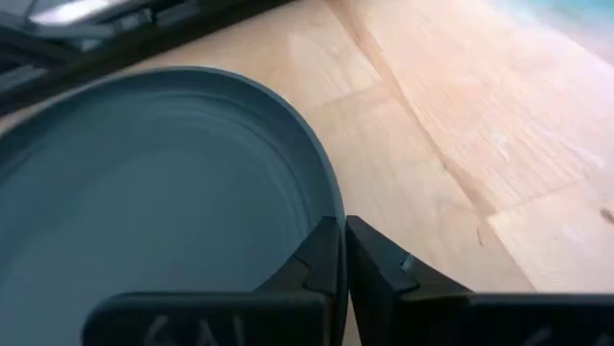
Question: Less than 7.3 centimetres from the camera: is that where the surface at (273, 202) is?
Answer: no

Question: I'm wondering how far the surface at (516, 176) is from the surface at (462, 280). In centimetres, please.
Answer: 4.9 centimetres

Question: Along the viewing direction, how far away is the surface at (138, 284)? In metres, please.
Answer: 0.132 metres

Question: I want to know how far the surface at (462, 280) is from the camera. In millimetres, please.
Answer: 107 millimetres

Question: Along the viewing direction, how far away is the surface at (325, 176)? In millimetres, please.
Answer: 123 millimetres

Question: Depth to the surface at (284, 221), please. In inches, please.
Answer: 5.2 inches

